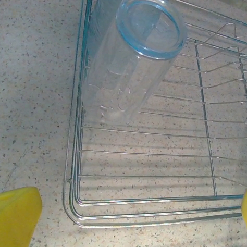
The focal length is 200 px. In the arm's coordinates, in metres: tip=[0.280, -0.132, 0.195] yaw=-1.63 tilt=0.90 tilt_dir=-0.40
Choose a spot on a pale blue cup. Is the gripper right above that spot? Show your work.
Pale blue cup: at (137, 57)
Where the gripper would land: (84, 200)
Offset right in the picture ~ 0.009 m
Offset up in the picture ~ 0.103 m
Picture right, in the arm's axes = (cos(yaw), sin(yaw)) = (cos(-1.63), sin(-1.63)) = (-0.059, -0.998)
Picture up, in the arm's axes = (-sin(yaw), cos(yaw)) = (0.998, -0.059)
Move = offset right * picture right + offset up * picture up = 0.009 * (-0.059, -0.998) + 0.103 * (0.998, -0.059) = (0.102, -0.015) m
Goal = tip + move = (0.280, -0.132) + (0.102, -0.015) = (0.382, -0.147) m
Length of the move = sqrt(0.102**2 + (-0.015)**2) = 0.103 m
Lined up (within 0.02 m)? 0.103 >= 0.02, so no
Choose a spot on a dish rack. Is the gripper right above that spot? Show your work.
Dish rack: at (75, 172)
Where the gripper would land: (84, 200)
Offset right in the picture ~ -0.014 m
Offset up in the picture ~ 0.033 m
Picture right, in the arm's axes = (cos(yaw), sin(yaw)) = (cos(-1.63), sin(-1.63)) = (-0.059, -0.998)
Picture up, in the arm's axes = (-sin(yaw), cos(yaw)) = (0.998, -0.059)
Move = offset right * picture right + offset up * picture up = -0.014 * (-0.059, -0.998) + 0.033 * (0.998, -0.059) = (0.034, 0.012) m
Goal = tip + move = (0.280, -0.132) + (0.034, 0.012) = (0.314, -0.120) m
Length of the move = sqrt(0.034**2 + 0.012**2) = 0.036 m
Lined up (within 0.02 m)? 0.036 >= 0.02, so no
